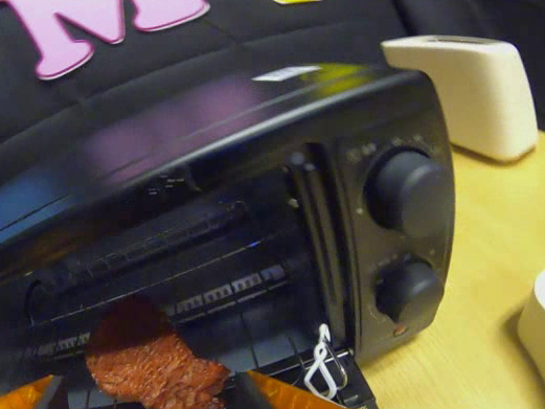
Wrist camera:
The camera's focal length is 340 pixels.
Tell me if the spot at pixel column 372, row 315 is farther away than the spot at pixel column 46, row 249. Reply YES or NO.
YES
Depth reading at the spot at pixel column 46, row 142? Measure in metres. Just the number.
0.516
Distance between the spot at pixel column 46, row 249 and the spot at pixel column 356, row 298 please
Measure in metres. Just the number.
0.134
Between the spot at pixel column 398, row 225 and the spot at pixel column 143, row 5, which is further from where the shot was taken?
spot at pixel column 143, row 5
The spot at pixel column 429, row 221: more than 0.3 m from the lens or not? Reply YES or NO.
NO
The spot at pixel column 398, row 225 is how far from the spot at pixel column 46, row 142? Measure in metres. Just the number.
0.607
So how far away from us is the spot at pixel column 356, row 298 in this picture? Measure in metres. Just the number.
0.153
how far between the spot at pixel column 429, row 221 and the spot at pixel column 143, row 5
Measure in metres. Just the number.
0.653
